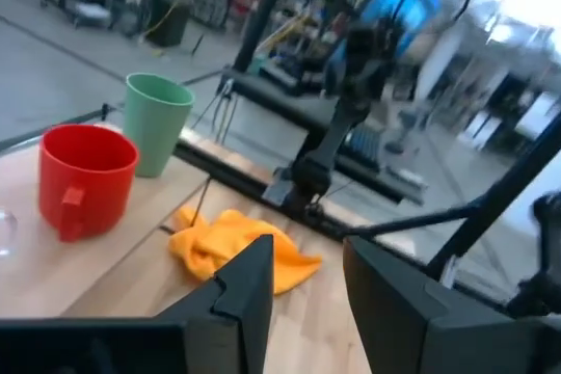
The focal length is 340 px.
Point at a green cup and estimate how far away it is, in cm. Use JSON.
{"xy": [150, 114], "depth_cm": 41.7}
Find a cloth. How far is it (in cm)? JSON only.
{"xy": [206, 243], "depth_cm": 64.9}
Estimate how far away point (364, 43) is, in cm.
52.8
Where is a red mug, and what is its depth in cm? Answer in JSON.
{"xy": [87, 156], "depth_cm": 36.3}
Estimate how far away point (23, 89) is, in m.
2.145
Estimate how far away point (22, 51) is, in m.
2.552
